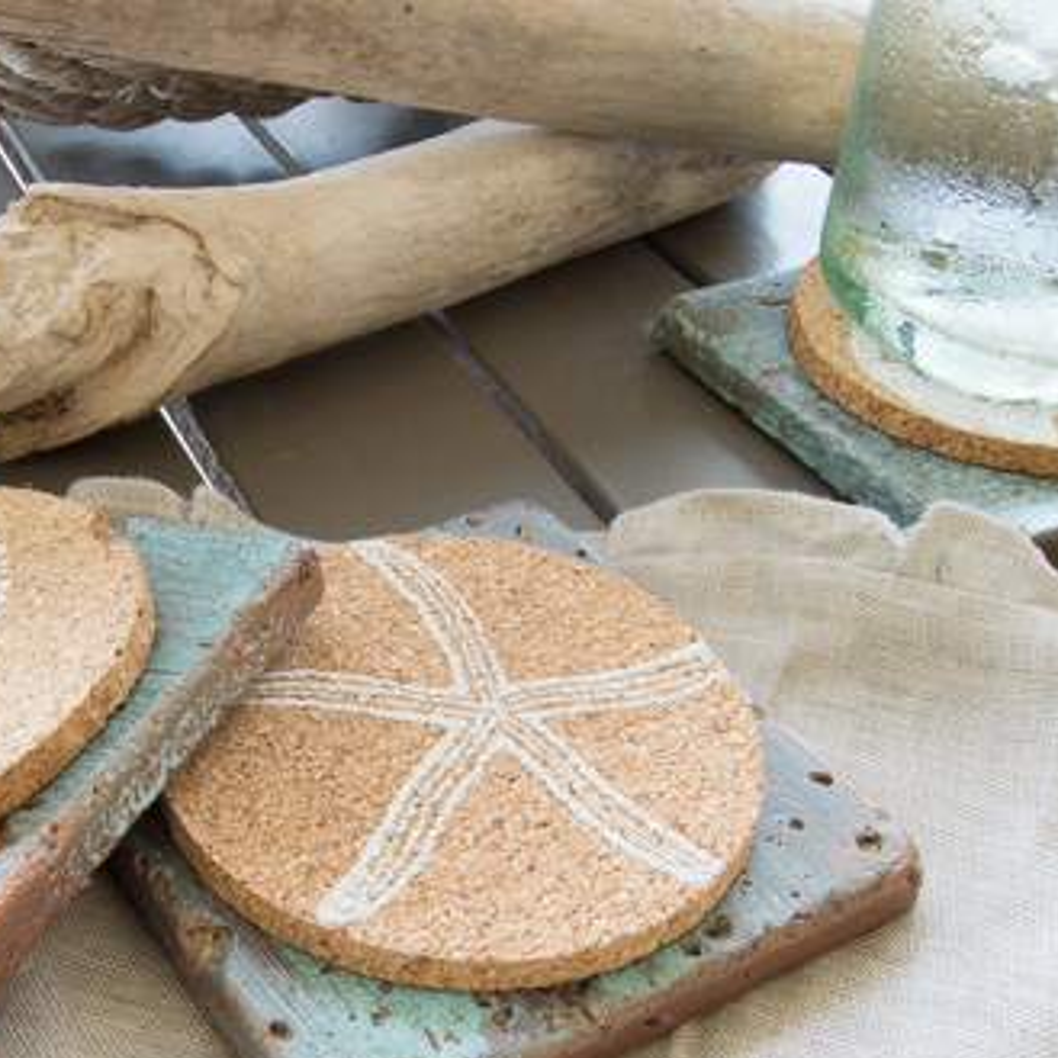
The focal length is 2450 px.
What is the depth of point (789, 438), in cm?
49.1
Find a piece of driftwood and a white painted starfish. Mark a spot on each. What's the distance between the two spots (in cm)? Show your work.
Piece of driftwood: pixel (242, 278), depth ≈ 49.0 cm
White painted starfish: pixel (487, 734), depth ≈ 38.3 cm
Difference in the image plane ≈ 10.0 cm
Depth difference = 49.0 − 38.3 = 10.7 cm
Distance = √(difference in the image plane² + depth difference²) = √(10.0² + 10.7²) = 14.6 cm
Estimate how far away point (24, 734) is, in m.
0.365
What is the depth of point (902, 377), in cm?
48.9
